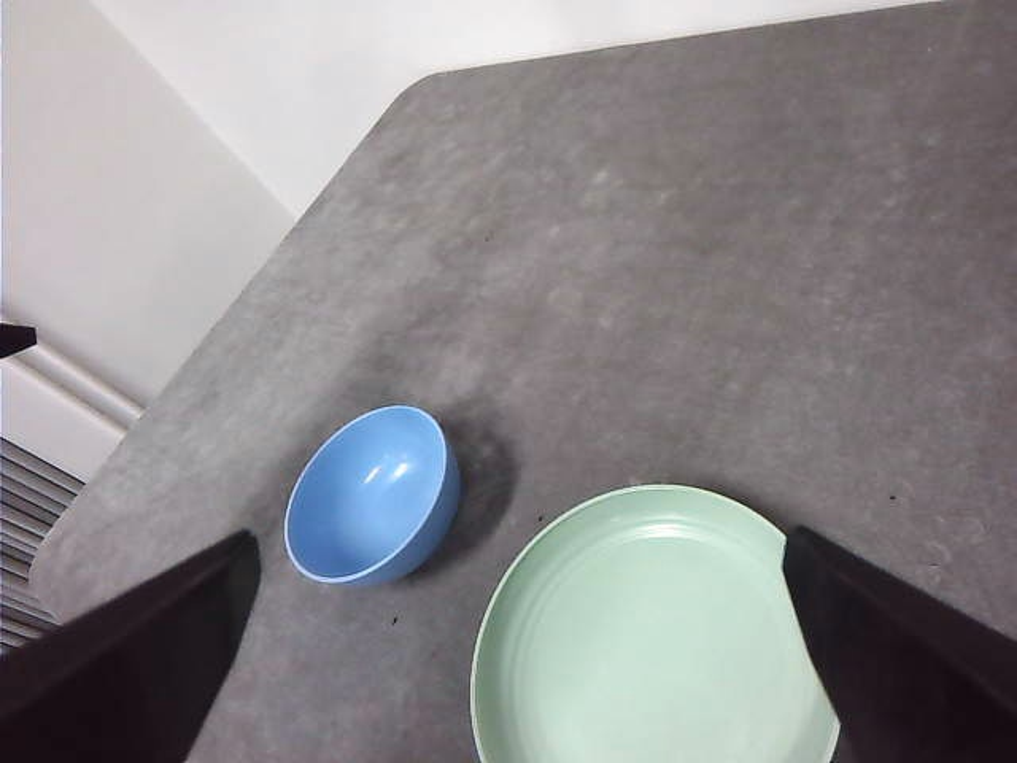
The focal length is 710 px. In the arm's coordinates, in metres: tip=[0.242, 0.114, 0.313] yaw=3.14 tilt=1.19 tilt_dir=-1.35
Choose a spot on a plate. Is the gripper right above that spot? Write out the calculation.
Plate: pixel (652, 628)
Where the gripper would land: below the image
Offset right in the image ≈ -0.068 m
Offset up in the image ≈ 0.115 m
Image right, in the arm's axes = (cos(yaw), sin(yaw)) = (cos(3.14), sin(3.14)) = (-1.000, 0.002)
Image up, in the arm's axes = (-sin(yaw), cos(yaw)) = (-0.002, -1.000)
Move = offset right × image right + offset up × image up = -0.068 × (-1.000, 0.002) + 0.115 × (-0.002, -1.000) = (0.068, -0.115) m
Goal = tip + move = (0.242, 0.114) + (0.068, -0.115) = (0.310, -0.001) m
Distance to move = √(0.068² + (-0.115)²) = 0.134 m
Lined up (within 0.02 m)? 0.134 ≥ 0.02, so no
